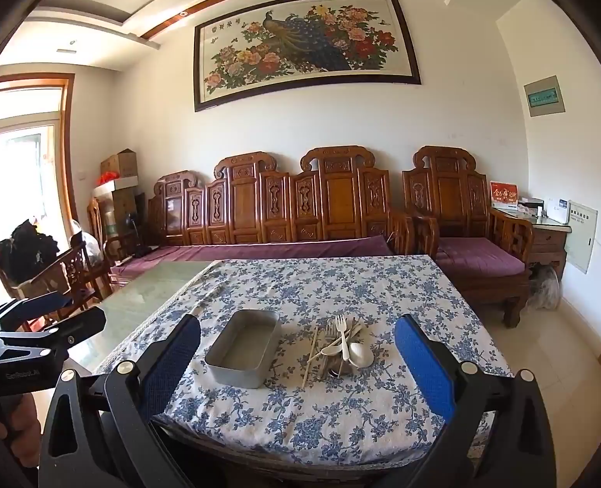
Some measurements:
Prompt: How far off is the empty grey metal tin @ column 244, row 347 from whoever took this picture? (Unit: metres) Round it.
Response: 0.5m

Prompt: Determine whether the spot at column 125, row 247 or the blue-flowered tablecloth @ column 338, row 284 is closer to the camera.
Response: the blue-flowered tablecloth @ column 338, row 284

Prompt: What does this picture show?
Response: A living room with carved wooden seating and a peacock painting on the wall, seen from behind black gripper arms over a cloth-covered table holding a grey container and some utensils.

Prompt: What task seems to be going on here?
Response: Probably putting utensils into a container

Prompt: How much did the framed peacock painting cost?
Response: The photo doesn't show what the painting cost.

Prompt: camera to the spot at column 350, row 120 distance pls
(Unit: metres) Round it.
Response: 1.5m

